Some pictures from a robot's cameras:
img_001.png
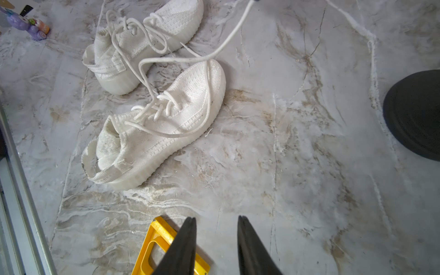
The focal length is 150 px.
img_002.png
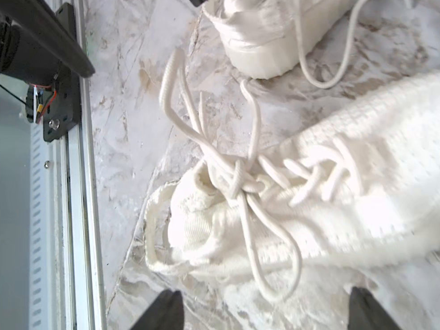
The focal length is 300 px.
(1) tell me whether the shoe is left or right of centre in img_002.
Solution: right
